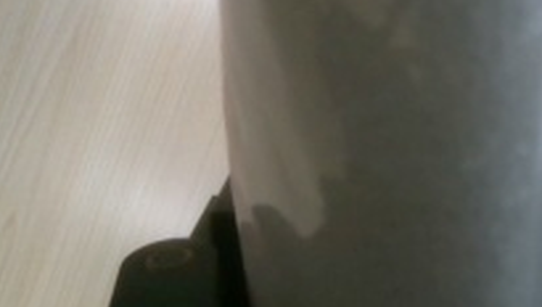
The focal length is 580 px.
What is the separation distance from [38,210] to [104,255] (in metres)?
0.073

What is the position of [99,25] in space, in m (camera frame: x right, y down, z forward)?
(-0.065, -0.050, 0.234)

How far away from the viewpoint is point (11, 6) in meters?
0.194

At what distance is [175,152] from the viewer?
340 millimetres

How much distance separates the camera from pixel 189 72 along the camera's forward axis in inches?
12.22

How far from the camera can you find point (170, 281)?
74 mm

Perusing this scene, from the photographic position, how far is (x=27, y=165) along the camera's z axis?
0.236 meters

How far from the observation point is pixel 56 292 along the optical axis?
0.295 meters

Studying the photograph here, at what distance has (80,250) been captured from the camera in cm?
29.7

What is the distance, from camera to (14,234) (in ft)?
0.813

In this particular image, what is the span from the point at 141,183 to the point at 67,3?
0.127m

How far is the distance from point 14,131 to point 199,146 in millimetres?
151

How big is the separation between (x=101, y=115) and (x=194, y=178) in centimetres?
12.1

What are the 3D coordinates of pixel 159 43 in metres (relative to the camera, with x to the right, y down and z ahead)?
(-0.050, -0.051, 0.276)

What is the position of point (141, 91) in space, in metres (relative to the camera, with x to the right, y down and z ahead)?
(-0.059, -0.029, 0.280)

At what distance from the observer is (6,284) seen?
25.8 cm
